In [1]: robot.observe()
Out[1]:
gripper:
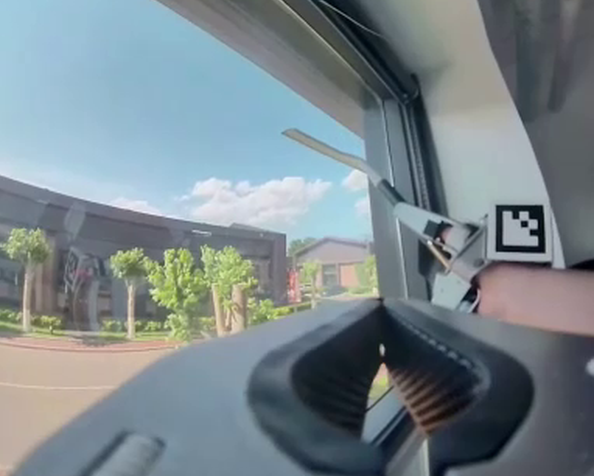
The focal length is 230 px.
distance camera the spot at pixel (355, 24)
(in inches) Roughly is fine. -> approx. 13 in
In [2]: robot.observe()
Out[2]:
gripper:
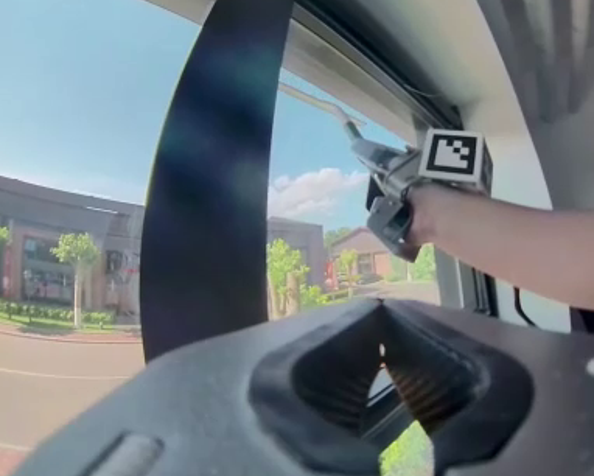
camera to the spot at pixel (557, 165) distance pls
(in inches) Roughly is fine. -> approx. 30 in
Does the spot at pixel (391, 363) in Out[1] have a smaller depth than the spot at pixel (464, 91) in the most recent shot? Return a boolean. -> true
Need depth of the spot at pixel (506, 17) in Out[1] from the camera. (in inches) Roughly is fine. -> approx. 14 in
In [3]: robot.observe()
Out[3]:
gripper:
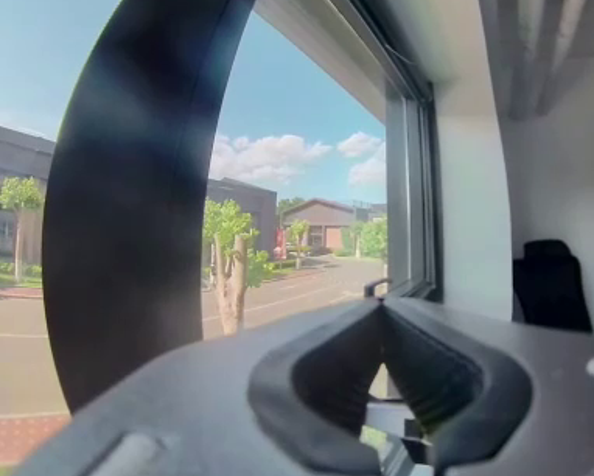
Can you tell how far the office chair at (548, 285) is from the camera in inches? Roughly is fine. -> approx. 32 in
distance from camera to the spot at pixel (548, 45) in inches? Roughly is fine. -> approx. 16 in
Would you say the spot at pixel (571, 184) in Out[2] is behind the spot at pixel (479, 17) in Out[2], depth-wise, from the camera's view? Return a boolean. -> true
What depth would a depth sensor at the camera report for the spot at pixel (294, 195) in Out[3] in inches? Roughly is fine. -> approx. 21 in
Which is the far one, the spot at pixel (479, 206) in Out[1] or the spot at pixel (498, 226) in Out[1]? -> the spot at pixel (479, 206) in Out[1]
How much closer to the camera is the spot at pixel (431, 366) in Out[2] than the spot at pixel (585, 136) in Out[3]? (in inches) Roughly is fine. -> 21 in
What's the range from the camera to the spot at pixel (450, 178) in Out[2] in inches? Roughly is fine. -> approx. 8 in
